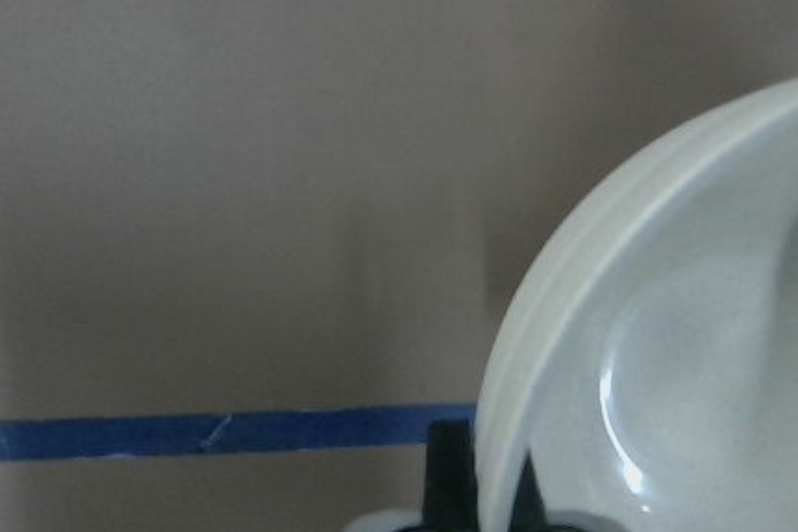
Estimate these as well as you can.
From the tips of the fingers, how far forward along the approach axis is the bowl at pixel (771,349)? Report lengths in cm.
Approximately 4.3 cm.
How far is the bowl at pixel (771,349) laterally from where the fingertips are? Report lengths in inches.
For the bowl at pixel (771,349): 2.9 in right.
